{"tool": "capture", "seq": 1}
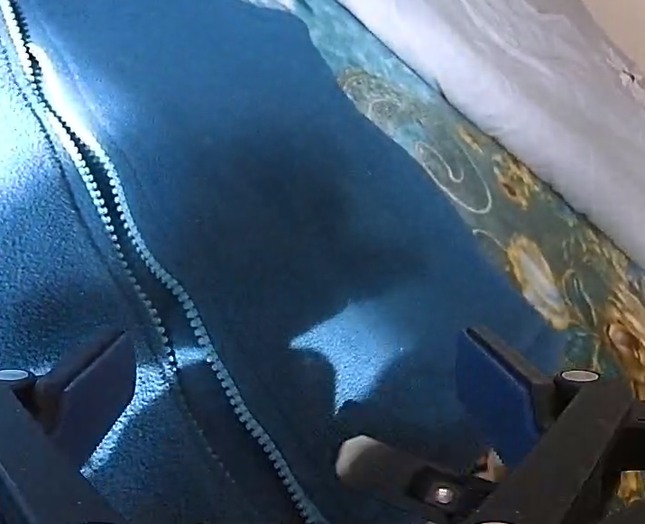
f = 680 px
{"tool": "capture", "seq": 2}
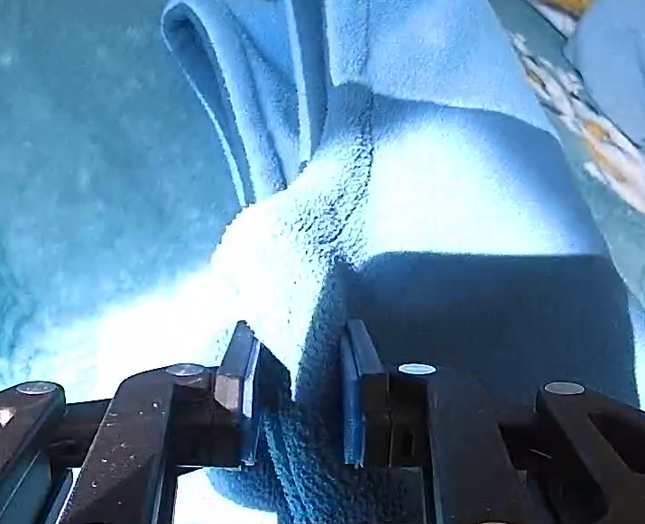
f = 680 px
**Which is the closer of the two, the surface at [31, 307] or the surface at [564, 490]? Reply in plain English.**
Going with the surface at [564, 490].

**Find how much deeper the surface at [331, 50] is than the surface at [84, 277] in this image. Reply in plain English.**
That's about 35 mm.

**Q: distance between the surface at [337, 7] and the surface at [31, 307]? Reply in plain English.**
Roughly 145 mm.

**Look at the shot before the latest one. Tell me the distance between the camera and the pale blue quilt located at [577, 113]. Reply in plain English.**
Roughly 652 mm from the viewpoint.

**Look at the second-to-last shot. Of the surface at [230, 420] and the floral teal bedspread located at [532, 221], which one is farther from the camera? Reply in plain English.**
The floral teal bedspread located at [532, 221], it's more distant.

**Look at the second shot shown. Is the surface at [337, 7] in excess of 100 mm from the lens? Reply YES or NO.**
YES.

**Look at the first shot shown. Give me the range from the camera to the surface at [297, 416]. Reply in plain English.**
It's roughly 239 mm from the lens.

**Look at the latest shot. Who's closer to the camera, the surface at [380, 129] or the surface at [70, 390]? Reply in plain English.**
It's the surface at [70, 390].

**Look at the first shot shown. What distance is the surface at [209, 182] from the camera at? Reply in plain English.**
The camera is 278 mm from the surface at [209, 182].

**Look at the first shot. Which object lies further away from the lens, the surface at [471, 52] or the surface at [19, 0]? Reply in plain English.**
The surface at [471, 52] is more distant.

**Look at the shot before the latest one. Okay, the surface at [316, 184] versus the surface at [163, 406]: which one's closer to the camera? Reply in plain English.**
the surface at [163, 406]

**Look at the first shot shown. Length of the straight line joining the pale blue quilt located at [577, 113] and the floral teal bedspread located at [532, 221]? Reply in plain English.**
approx 188 mm

